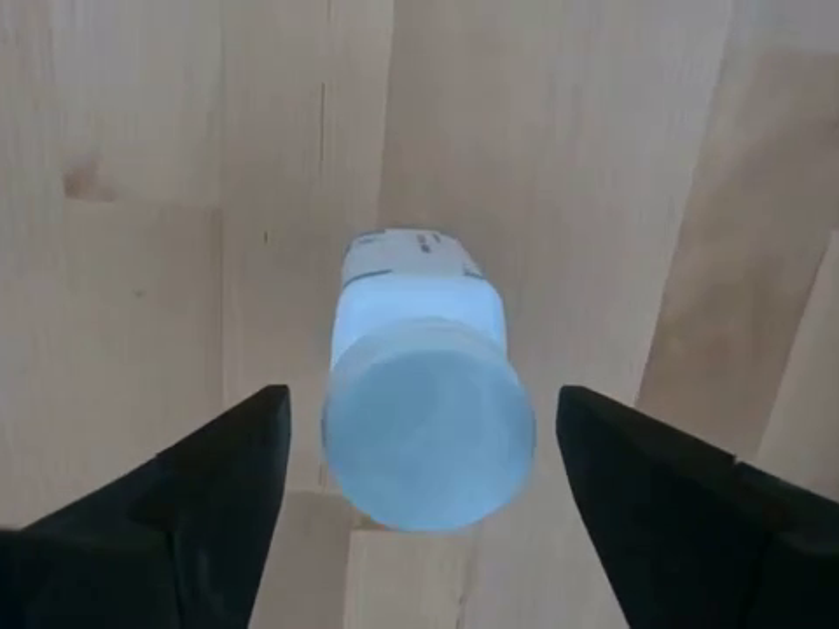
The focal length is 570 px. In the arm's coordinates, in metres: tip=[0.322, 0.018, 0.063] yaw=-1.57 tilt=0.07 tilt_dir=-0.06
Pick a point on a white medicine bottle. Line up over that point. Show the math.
White medicine bottle: at (427, 420)
Where the gripper would land: (425, 408)
Gap right in the picture ≈ -0.001 m
Gap up in the picture ≈ 0.002 m
Picture right, in the arm's axes = (cos(yaw), sin(yaw)) = (cos(-1.57), sin(-1.57)) = (0.001, -1.000)
Picture up, in the arm's axes = (-sin(yaw), cos(yaw)) = (1.000, 0.001)
Move = gap right * picture right + gap up * picture up = -0.001 * (0.001, -1.000) + 0.002 * (1.000, 0.001) = (0.002, 0.001) m
Goal = tip + move = (0.322, 0.018) + (0.002, 0.001) = (0.324, 0.019) m
Length of the move = sqrt(0.002^2 + 0.001^2) = 0.002 m
Lined up to begin with (within 0.02 m)? 0.002 < 0.02, so yes
